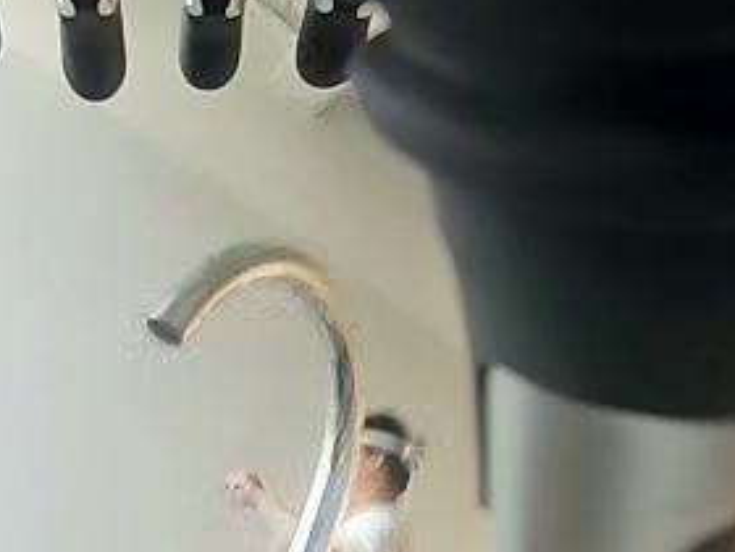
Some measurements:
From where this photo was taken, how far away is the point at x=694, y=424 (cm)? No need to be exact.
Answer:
12 cm.
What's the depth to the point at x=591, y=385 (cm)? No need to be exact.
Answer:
12 cm.
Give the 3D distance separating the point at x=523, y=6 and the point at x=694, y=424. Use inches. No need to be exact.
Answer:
3 in.
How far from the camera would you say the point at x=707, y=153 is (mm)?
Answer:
89 mm.
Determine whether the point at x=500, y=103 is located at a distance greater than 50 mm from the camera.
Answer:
Yes.
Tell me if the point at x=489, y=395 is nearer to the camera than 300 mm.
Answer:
Yes.
